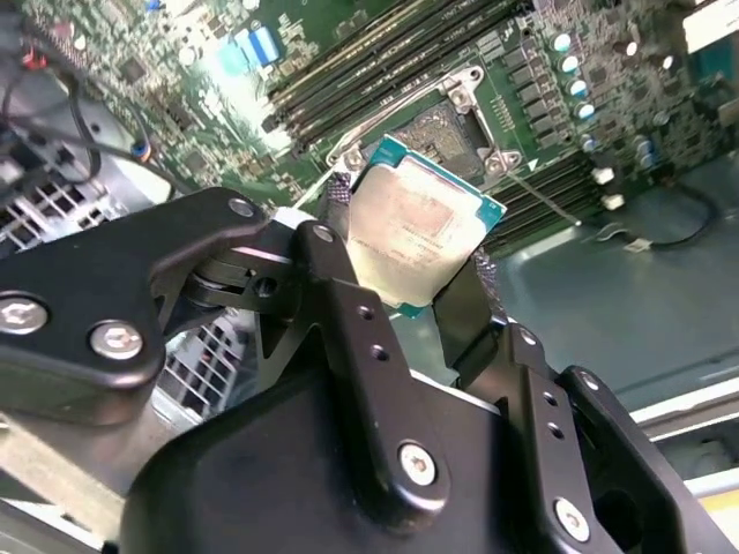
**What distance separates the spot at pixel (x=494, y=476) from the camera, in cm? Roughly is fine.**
Its depth is about 8 cm.

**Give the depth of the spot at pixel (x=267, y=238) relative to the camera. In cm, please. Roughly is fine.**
The depth is 11 cm.

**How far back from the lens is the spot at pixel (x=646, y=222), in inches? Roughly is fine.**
Estimated at 11 in.

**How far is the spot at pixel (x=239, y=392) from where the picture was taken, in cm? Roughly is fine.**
I'd estimate 38 cm.

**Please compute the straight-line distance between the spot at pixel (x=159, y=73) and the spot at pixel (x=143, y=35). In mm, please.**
Roughly 20 mm.

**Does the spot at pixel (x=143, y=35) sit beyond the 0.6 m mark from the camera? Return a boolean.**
false

